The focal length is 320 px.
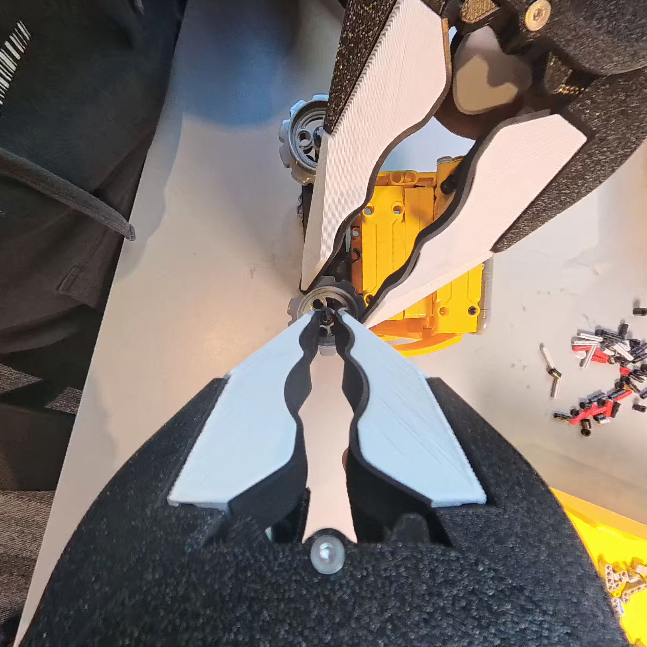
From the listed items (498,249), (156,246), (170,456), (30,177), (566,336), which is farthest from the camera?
(566,336)

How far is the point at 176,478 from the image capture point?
66 millimetres

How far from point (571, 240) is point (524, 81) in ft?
0.785

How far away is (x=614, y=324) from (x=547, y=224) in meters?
0.119

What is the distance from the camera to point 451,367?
0.294 meters

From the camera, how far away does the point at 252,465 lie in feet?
0.224

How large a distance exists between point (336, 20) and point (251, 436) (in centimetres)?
33.2

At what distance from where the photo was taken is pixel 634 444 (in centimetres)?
31.0

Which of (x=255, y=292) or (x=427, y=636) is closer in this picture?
(x=427, y=636)

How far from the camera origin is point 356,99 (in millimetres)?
110

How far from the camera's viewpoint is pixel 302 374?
103 mm

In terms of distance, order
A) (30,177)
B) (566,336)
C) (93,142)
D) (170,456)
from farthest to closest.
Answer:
1. (566,336)
2. (93,142)
3. (30,177)
4. (170,456)

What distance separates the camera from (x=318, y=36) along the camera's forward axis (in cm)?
27.3

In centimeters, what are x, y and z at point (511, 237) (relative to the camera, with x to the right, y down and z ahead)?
(6.9, -3.1, 11.8)

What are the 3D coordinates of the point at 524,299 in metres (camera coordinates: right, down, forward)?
(0.187, -0.020, 0.295)

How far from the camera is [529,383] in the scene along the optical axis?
300mm

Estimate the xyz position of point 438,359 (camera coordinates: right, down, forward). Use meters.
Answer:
(0.107, 0.035, 0.293)

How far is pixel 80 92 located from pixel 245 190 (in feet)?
0.359

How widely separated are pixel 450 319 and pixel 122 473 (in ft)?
0.519

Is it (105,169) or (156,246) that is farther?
(156,246)

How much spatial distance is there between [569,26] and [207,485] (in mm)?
144

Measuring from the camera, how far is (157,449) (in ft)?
0.237

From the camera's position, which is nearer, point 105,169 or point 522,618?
point 522,618
